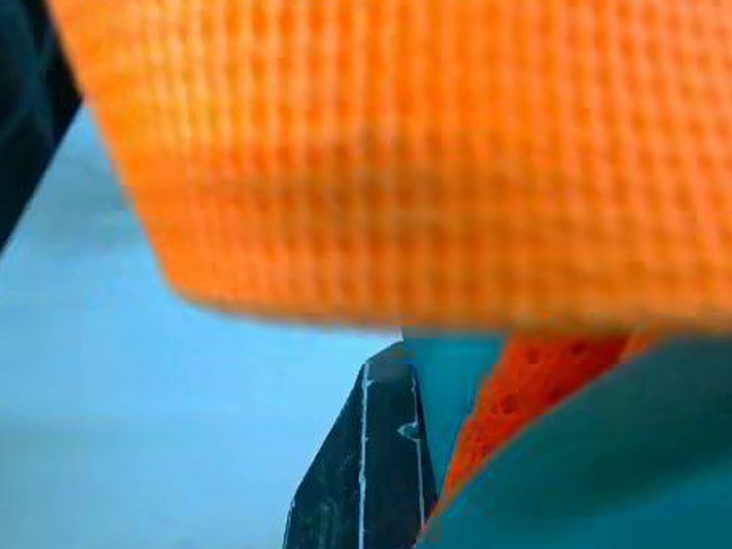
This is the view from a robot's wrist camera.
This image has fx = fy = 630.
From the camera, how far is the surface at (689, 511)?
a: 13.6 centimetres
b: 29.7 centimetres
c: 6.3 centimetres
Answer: c
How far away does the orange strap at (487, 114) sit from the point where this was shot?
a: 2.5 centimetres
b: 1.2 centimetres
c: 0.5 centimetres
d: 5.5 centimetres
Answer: d
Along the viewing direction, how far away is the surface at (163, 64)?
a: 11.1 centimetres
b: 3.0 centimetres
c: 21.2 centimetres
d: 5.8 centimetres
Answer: d
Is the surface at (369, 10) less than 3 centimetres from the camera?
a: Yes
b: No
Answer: b
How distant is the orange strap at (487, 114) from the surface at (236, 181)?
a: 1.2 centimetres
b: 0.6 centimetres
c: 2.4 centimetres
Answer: c
